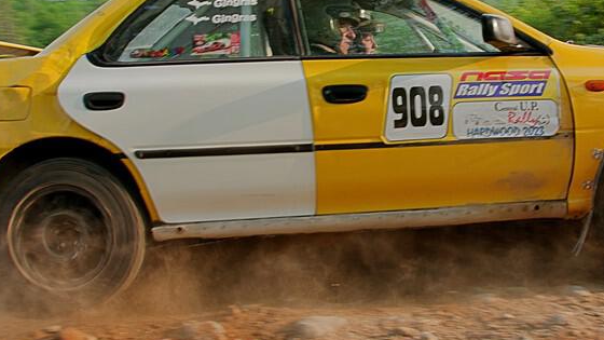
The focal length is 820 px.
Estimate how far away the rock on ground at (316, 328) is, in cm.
360.7
